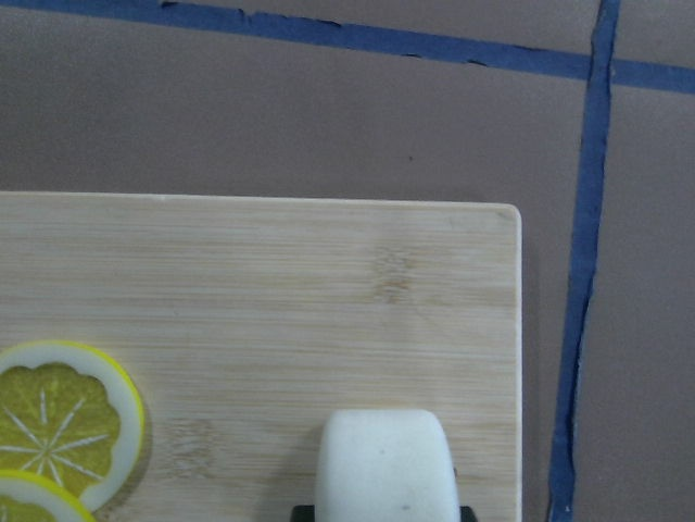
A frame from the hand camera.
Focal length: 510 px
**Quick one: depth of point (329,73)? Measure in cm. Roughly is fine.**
19 centimetres

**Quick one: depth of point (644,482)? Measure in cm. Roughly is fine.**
18 centimetres

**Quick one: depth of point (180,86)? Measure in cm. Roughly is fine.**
19 centimetres

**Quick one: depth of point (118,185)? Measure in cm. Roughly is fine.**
18 centimetres

